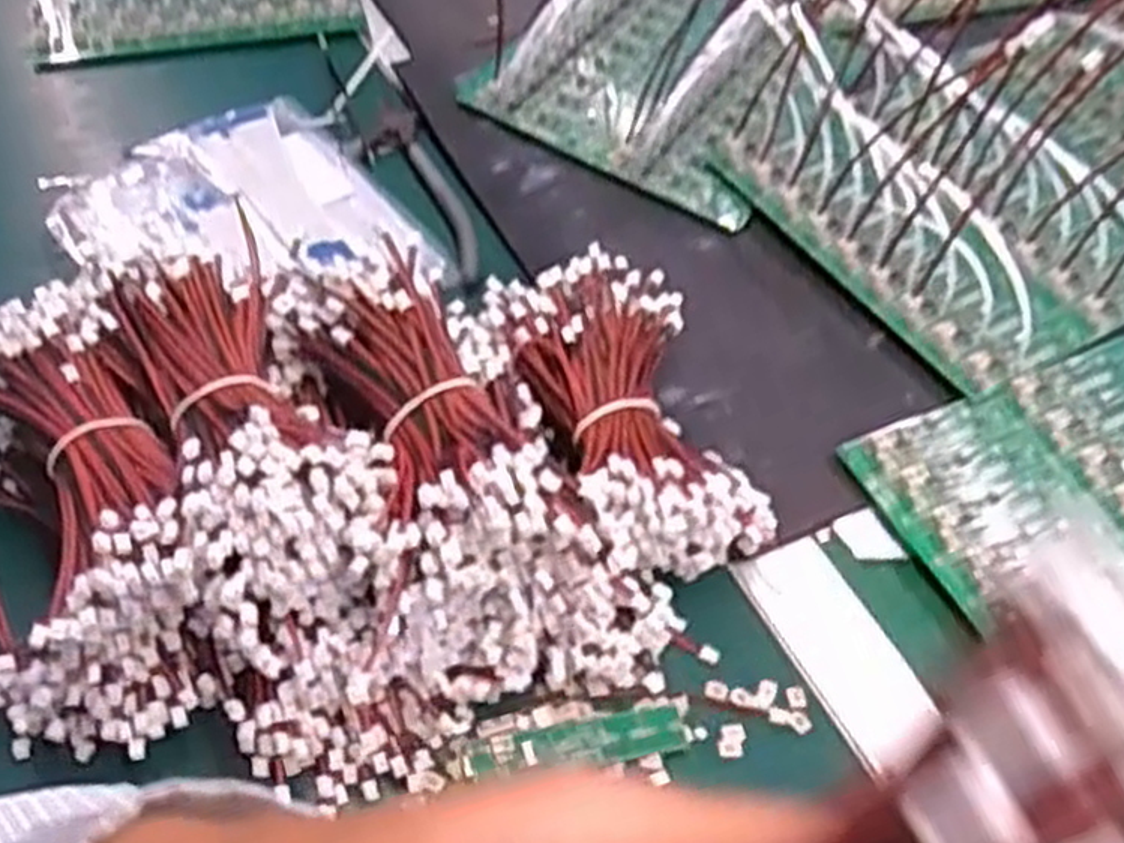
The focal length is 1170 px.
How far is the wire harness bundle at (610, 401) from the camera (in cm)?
49.9
